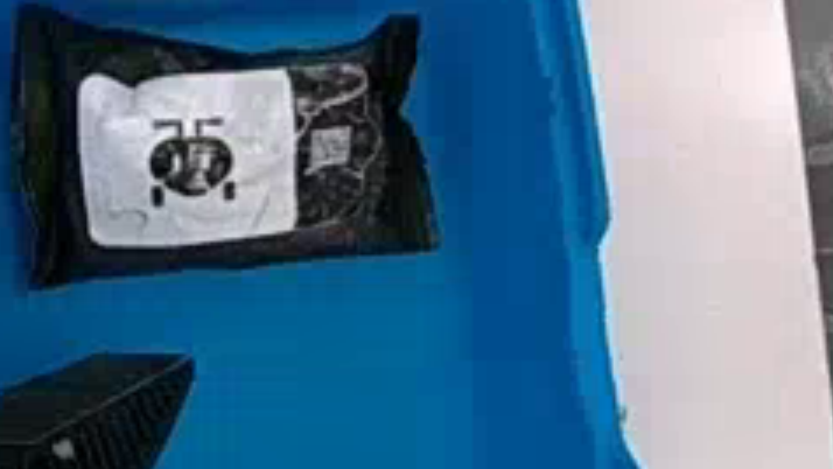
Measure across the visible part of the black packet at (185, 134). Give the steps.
Physical span ≈ 12.1 cm
Edge pixels: (15, 149), (399, 116)
Apparent span = √((399 - 15)² + (149 - 116)²) = 385 px
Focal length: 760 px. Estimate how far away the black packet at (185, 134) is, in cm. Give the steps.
Depth = focal length · physical span / apparent span = 760 · 12.1 / 385 = 23.9 cm
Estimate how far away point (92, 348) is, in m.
0.257
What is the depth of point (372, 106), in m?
0.259
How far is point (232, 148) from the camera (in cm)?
24.0
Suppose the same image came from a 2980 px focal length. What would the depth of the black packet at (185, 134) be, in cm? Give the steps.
Depth = focal length · physical span / apparent span = 2980 · 12.1 / 385 = 93.7 cm
